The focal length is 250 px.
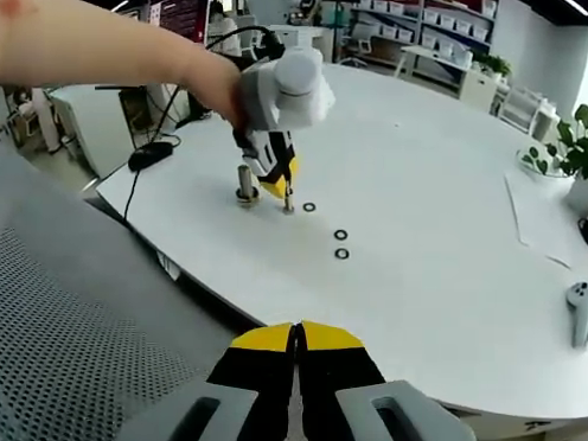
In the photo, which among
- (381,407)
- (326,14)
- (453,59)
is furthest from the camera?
(326,14)

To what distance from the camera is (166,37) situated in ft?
0.533

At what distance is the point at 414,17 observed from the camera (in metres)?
3.270

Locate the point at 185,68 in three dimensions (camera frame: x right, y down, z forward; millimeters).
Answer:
(-102, -144, 189)

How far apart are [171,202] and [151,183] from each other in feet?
0.289

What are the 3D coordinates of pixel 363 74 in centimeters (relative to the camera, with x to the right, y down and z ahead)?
(32.4, -66.8, 97.8)

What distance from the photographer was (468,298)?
27.3 cm

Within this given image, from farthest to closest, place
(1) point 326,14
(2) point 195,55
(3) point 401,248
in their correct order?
1. (1) point 326,14
2. (3) point 401,248
3. (2) point 195,55

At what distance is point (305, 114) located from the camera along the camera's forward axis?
200 mm

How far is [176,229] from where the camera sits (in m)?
0.355

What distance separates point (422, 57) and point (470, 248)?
5.217 metres

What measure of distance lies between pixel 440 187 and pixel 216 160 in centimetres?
44.9

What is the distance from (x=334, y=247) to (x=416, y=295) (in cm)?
13.0

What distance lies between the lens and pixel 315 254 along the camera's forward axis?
0.329 meters

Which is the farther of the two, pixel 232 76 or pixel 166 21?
pixel 166 21

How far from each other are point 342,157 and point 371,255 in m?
0.235

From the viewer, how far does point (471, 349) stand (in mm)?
225

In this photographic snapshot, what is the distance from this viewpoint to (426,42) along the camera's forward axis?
3.481 metres

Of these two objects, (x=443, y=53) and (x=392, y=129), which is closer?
(x=392, y=129)

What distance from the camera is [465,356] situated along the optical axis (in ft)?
0.722

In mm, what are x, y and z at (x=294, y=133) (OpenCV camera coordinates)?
(2, -199, 549)

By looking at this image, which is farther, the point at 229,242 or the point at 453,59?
the point at 453,59

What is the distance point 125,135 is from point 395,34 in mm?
5077
